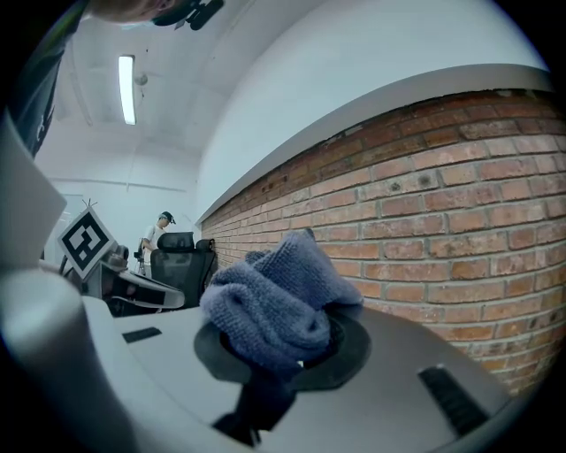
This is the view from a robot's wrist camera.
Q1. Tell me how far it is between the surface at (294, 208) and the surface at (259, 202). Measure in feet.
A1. 1.0 feet

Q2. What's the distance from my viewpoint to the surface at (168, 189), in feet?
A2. 7.1 feet

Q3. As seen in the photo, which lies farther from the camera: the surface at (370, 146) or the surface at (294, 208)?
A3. The surface at (294, 208)

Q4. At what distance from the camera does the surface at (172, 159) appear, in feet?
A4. 7.2 feet

